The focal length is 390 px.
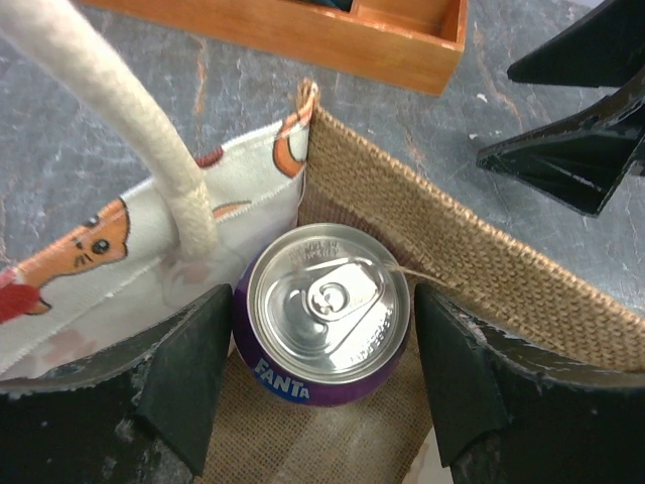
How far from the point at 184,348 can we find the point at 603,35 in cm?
31.0

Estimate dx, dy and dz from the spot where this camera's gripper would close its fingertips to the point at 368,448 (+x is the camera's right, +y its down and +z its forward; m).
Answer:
(0.024, 0.091, 0.059)

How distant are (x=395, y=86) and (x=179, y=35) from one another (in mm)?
184

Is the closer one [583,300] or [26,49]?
[26,49]

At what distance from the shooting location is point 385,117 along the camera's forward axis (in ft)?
1.03

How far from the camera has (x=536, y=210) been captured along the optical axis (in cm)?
29.6

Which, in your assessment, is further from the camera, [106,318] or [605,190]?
[605,190]

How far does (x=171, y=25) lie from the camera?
12.72 inches

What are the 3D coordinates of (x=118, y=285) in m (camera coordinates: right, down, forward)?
(-0.057, 0.012, 0.106)

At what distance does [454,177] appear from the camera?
11.72 inches

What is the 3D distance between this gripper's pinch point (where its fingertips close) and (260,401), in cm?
9.8

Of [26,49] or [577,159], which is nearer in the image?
[26,49]

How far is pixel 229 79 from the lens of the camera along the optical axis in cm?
30.9

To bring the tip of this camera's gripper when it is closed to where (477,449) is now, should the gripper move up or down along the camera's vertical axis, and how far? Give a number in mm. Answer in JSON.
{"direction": "down", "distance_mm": 27}

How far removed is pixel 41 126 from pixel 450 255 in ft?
0.95

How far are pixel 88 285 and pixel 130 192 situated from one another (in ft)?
0.09

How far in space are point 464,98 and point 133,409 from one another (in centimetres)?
34.1

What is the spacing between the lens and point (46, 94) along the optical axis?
280 millimetres

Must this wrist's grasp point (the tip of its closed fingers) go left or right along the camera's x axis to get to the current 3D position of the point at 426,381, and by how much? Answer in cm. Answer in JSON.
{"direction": "right", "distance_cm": 3.5}

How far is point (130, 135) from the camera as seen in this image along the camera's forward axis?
7.1 cm

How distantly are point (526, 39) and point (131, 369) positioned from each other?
44.5 cm

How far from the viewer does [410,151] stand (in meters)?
0.30

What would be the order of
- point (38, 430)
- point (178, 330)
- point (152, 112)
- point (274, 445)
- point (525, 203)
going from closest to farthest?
point (38, 430), point (152, 112), point (178, 330), point (274, 445), point (525, 203)

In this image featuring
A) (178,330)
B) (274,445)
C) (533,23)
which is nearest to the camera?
(178,330)

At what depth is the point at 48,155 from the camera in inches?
10.23

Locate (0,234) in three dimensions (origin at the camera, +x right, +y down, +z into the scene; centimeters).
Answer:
(-19.7, -0.4, 23.4)

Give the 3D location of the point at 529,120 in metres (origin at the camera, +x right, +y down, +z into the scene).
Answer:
(0.173, -0.104, 0.335)
